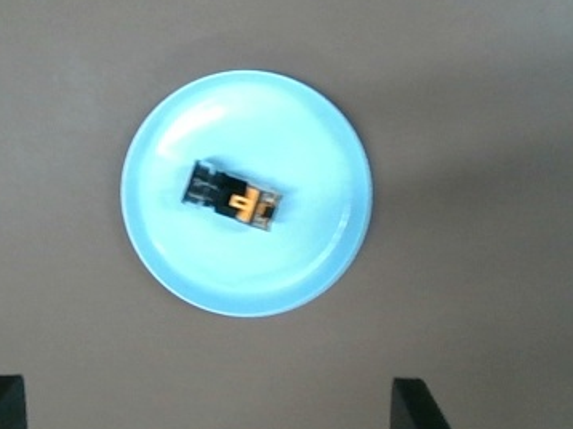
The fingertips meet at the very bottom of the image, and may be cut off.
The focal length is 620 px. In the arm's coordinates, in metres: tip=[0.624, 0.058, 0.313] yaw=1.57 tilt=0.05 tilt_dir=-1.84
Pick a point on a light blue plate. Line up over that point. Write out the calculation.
Light blue plate: at (258, 124)
Going straight down, the gripper lands at: (253, 228)
Offset right in the image ≈ 0.005 m
Offset up in the image ≈ 0.080 m
Image right, in the arm's axes = (cos(yaw), sin(yaw)) = (cos(1.57), sin(1.57)) = (0.001, 1.000)
Image up, in the arm's axes = (-sin(yaw), cos(yaw)) = (-1.000, 0.001)
Move = offset right · image right + offset up · image up = 0.005 · (0.001, 1.000) + 0.080 · (-1.000, 0.001) = (-0.080, 0.005) m
New position = tip + move = (0.624, 0.058) + (-0.080, 0.005) = (0.544, 0.063) m
Length of the move = √((-0.080)² + 0.005²) = 0.080 m
Lined up already (within 0.02 m)? 0.080 ≥ 0.02, so no
